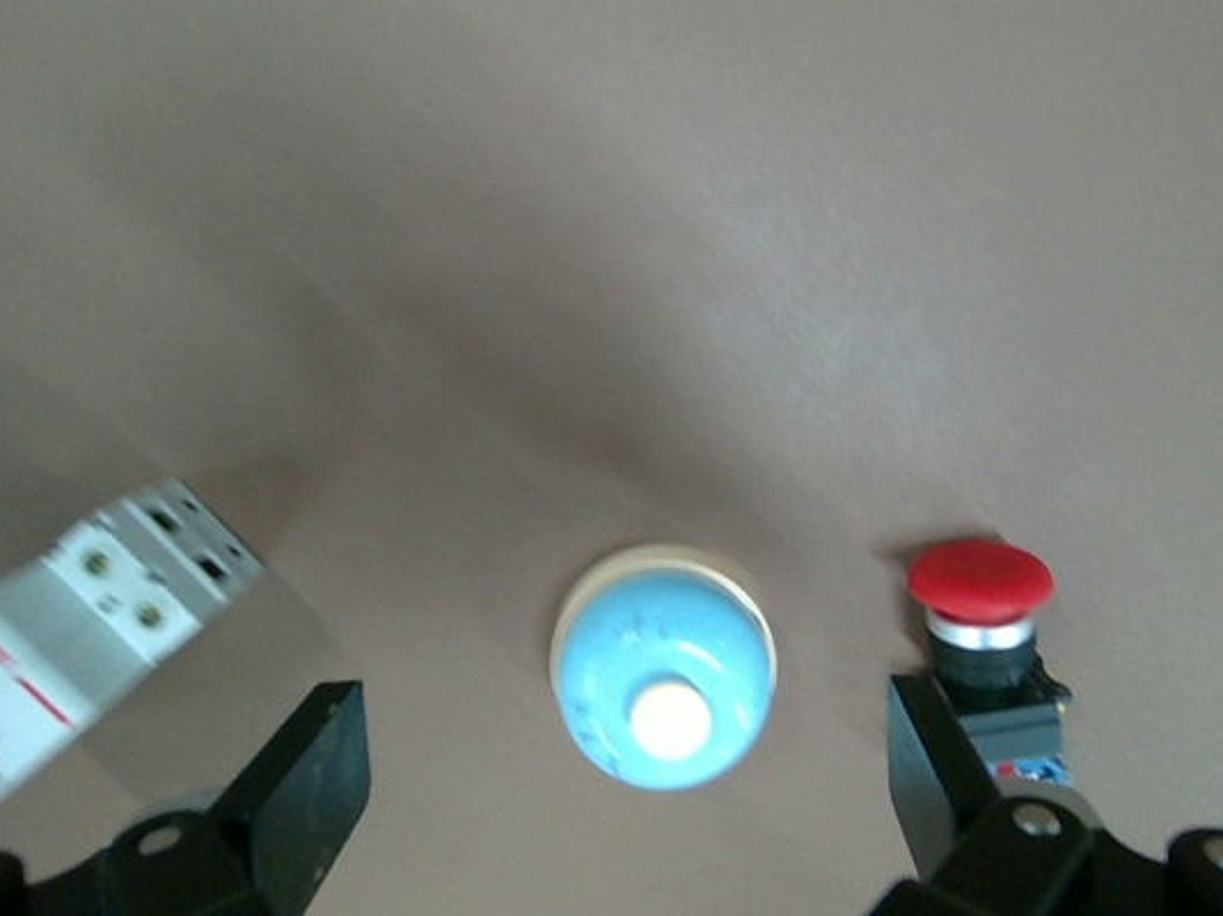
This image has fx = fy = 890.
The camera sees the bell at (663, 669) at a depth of 23 centimeters.
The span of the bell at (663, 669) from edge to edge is 6 centimeters.
